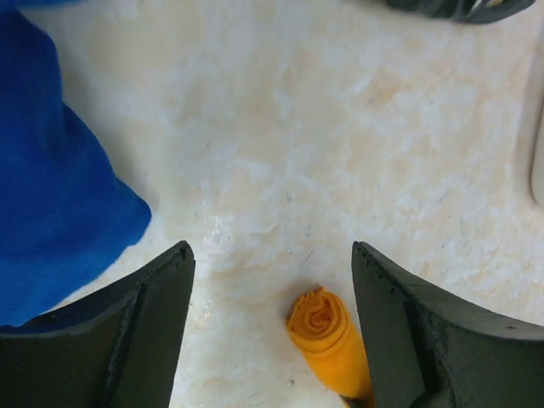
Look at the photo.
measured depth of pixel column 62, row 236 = 18.6 centimeters
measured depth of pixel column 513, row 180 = 48.1 centimeters
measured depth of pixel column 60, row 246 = 18.6 centimeters
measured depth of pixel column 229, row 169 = 28.1 centimeters
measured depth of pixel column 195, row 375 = 29.2 centimeters
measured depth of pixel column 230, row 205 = 28.6 centimeters
